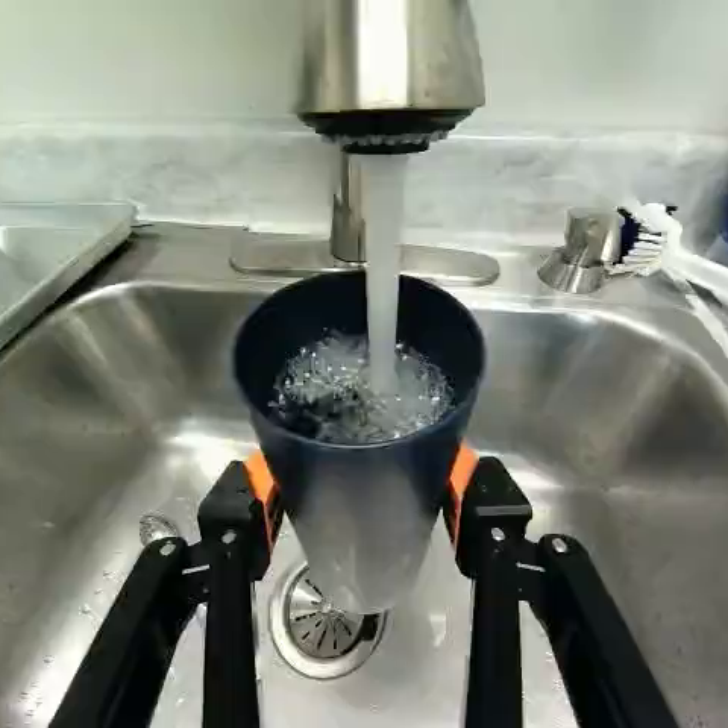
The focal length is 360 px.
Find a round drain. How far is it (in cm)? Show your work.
Position in the image: (323, 640)
Edge pixels: (272, 599), (365, 659)
Size in the image = √((365 - 272)² + (659 - 599)²) = 111 px
Real size ≈ 10.2 cm
Distance = focal length · real size / size in the image = 360 · 10.2 / 111 = 33.1 cm
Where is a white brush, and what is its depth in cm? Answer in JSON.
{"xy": [657, 251], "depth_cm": 30.6}
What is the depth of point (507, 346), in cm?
33.4
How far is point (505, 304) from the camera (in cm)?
31.4
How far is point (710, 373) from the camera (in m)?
0.255
